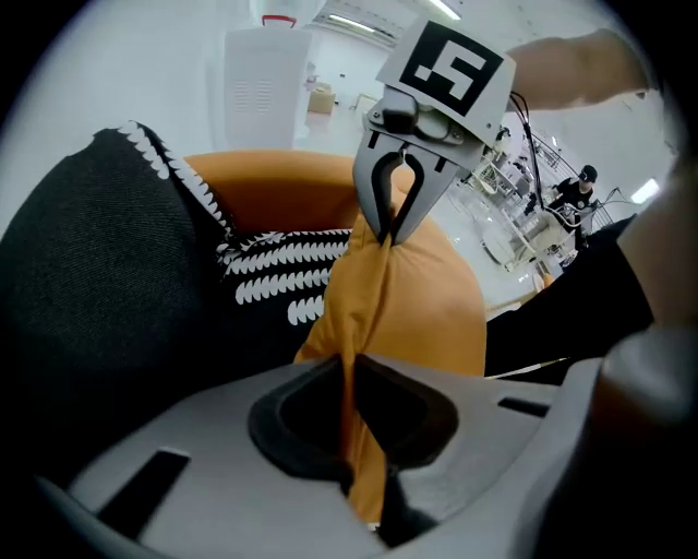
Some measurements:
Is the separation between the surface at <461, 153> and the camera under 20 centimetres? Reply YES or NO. YES
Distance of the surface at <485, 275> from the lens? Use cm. 127.1 centimetres
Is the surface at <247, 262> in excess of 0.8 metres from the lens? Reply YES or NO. NO
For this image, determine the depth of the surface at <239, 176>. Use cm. 23.1 centimetres
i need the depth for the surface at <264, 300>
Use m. 0.289 metres
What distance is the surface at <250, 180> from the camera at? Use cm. 24.4 centimetres
